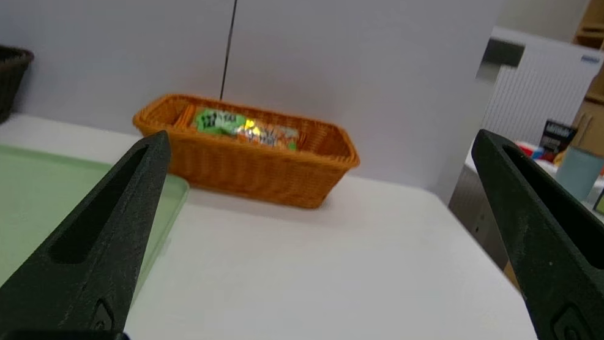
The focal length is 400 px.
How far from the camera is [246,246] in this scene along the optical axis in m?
0.43

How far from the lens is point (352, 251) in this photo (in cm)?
46.8

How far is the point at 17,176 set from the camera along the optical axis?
444 mm

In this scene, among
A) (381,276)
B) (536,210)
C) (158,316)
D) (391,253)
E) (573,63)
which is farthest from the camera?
(573,63)

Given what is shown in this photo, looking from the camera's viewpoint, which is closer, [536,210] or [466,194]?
[536,210]

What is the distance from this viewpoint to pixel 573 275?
0.07 meters

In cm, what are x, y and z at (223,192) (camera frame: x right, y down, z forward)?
(-10.6, 3.1, 53.5)

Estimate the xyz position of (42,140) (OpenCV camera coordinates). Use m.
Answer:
(-0.376, -0.042, 0.556)

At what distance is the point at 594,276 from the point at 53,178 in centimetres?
51.8

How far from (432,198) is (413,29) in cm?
28.2

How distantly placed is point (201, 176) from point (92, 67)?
0.29 meters

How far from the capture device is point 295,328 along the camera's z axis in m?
0.33

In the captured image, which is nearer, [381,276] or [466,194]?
[381,276]

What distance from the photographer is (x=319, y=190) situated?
1.718 feet

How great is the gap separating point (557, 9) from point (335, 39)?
2.49m

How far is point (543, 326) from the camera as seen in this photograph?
85mm

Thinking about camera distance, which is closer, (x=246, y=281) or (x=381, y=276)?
(x=246, y=281)

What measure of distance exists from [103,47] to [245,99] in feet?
0.78

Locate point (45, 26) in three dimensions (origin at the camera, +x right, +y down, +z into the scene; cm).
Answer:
(-39.9, -22.3, 59.1)

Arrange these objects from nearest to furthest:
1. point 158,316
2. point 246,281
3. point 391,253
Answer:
point 158,316 < point 246,281 < point 391,253

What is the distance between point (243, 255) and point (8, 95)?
456 mm

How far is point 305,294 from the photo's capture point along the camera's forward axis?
37.5 cm

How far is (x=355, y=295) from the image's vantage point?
0.39 metres
